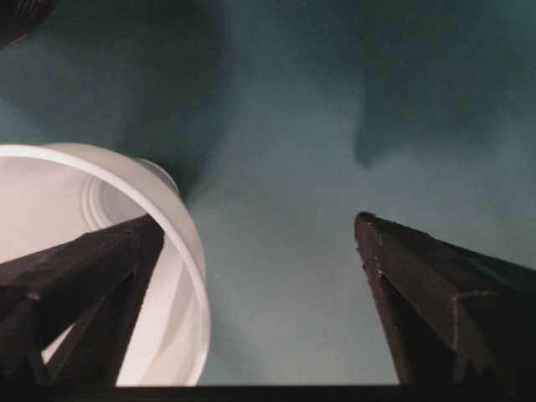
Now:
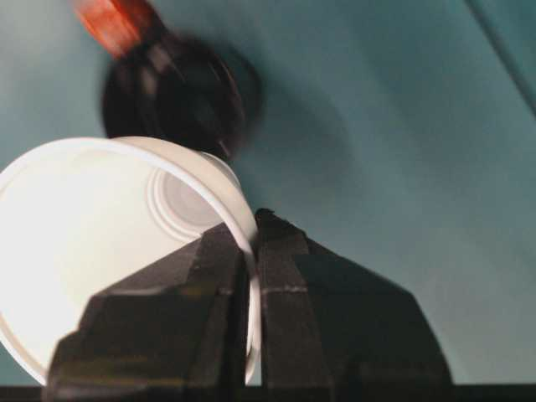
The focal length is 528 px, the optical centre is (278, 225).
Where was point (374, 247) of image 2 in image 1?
[276, 181]
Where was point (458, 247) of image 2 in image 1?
[414, 179]
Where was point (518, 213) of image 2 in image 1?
[515, 119]
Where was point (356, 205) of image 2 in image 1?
[241, 109]
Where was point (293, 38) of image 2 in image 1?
out of view
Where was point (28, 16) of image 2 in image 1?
out of view
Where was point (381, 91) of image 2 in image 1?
out of view
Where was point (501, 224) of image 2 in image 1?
[485, 138]
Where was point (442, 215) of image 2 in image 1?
[389, 125]
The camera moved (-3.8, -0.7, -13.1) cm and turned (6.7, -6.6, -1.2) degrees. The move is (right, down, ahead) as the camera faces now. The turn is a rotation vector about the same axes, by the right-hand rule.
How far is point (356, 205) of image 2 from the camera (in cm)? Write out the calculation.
Match in image 1: (241, 109)
Lens distortion: small
Without the rotation = (241, 109) rotated by (-6.7, 6.6, 1.2) degrees = (304, 172)
Disparity in x = 304 - 356 = -52 px
Pixels from centre = 304 - 278 = 26 px
Depth = (focal length × move right - pixels from centre × move ahead) / disparity = (528 × (-3.8) - 26 × (-13.1)) / (-52) = (-2006.4 - (-340.6)) / (-52) = -1665.8 / (-52) = 32.0 cm
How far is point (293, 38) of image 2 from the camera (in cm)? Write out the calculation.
Match in image 1: out of view, so can't triangulate
Estimated depth ≈ 29.5 cm
